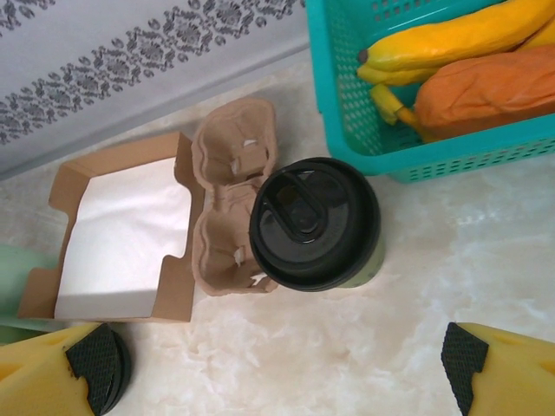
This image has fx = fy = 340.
[request] How far into the scene is the black-lidded green cup seen at (316, 225), counting from the camera? Answer in centimetres. Roughly is fine. Format: JSON
[reply] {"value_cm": 20}
[request] i need the depth for pixel (144, 296)
Answer in centimetres. Roughly is fine. Format: JSON
[reply] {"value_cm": 38}
[request] Does pixel (397, 379) or pixel (257, 90) sit farther from the camera? Format: JSON
[reply] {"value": "pixel (257, 90)"}
